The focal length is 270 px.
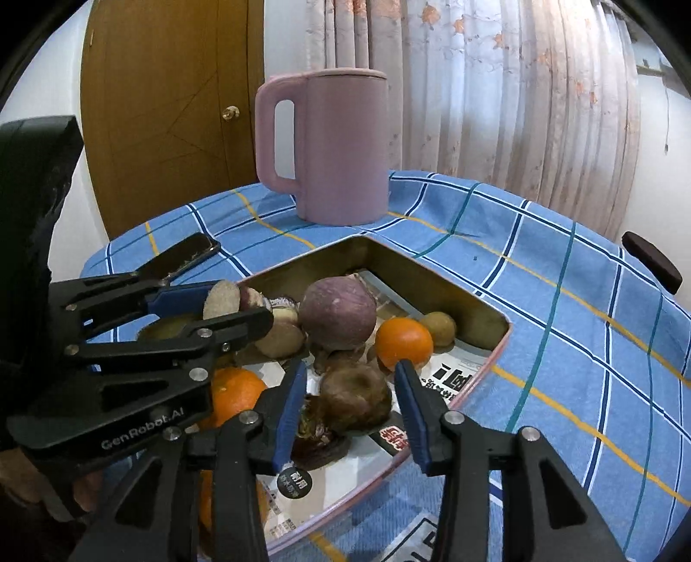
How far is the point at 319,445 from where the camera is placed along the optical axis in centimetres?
11.3

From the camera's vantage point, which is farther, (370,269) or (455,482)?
(370,269)

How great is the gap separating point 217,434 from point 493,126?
1268 mm

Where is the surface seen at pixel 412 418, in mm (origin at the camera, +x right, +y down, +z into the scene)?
(22, 42, 83)

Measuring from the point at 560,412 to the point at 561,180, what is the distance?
1.53m

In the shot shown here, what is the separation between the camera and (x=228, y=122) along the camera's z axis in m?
0.74

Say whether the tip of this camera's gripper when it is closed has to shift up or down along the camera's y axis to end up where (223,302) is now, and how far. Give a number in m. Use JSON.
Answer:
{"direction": "up", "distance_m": 0.034}

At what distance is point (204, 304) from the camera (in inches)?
5.45

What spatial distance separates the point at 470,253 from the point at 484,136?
3.185 feet

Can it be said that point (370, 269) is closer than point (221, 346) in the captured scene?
No

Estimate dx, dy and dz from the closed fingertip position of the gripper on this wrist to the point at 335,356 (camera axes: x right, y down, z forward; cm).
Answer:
(-1.0, 0.2, 4.4)

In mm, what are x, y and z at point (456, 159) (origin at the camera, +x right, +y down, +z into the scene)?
(452, -579, 940)

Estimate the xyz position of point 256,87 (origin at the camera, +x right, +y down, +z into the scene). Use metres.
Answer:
(-0.338, -0.770, 0.698)

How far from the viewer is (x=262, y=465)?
6.1cm

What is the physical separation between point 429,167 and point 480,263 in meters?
0.80

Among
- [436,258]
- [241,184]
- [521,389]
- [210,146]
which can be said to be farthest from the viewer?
[241,184]

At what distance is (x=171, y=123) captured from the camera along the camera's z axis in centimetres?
63.7

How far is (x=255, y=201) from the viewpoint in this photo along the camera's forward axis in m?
0.38

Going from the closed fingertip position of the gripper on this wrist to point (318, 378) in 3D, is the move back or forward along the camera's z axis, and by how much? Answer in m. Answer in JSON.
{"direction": "forward", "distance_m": 0.037}

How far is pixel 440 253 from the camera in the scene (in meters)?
0.29

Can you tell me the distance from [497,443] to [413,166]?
1046mm

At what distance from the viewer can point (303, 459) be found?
0.377 feet

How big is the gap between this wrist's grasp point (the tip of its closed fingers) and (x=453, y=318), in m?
0.09

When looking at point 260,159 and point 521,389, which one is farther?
point 260,159

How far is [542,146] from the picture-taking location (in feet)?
2.76

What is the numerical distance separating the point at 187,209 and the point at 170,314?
30.3 cm

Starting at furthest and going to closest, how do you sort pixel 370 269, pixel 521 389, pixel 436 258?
pixel 436 258
pixel 370 269
pixel 521 389
